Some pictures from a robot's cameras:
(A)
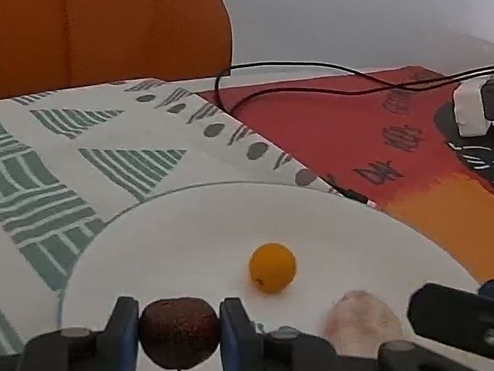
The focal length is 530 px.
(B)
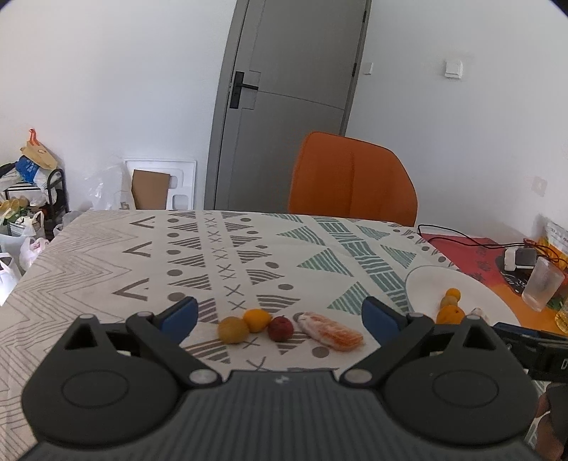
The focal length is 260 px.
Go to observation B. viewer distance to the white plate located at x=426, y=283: 329 millimetres
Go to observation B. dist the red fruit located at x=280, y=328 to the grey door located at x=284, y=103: 1560 millimetres
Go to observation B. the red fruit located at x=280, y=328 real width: 26 millimetres
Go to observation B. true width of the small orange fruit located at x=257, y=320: 25 millimetres
